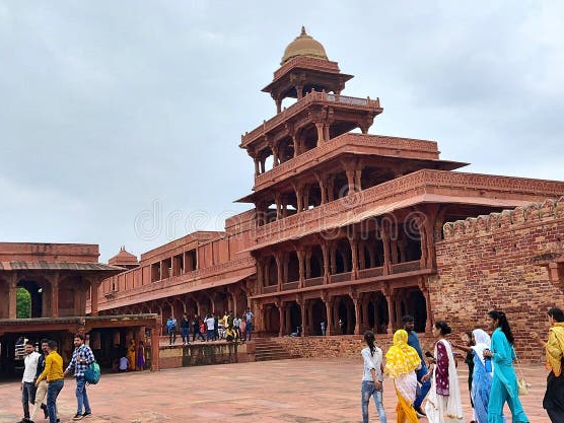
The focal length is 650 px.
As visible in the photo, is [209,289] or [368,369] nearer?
[368,369]

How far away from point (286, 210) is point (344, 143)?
8.84m

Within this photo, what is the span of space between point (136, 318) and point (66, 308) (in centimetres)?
759

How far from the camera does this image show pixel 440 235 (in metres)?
22.0

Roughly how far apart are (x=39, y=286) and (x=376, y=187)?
17.5 meters

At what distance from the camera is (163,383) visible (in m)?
17.7

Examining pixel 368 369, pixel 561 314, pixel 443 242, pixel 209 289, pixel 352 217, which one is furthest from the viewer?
pixel 209 289

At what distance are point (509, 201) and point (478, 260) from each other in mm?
3856

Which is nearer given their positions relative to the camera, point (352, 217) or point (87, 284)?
point (352, 217)

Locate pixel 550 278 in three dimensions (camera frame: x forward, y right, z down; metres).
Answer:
(14.08, 5.87, 1.46)

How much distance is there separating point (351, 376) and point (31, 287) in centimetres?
2015

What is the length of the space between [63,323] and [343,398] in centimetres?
1413

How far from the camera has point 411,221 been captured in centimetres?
2349

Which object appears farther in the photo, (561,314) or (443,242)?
(443,242)

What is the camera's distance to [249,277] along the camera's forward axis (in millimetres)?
34550

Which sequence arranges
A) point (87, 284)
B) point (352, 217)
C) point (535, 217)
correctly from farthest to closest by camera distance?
1. point (87, 284)
2. point (352, 217)
3. point (535, 217)

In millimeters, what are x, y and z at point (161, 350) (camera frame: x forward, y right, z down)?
(26001, -4822, 5577)

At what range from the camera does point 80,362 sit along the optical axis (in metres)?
10.8

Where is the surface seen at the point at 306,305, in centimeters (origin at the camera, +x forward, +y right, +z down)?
(3060, 118, 447)

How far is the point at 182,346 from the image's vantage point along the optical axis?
2637 cm

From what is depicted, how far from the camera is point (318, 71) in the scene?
35.8 metres

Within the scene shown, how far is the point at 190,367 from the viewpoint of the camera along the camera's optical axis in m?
25.6

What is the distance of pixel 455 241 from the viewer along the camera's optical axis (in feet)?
68.9
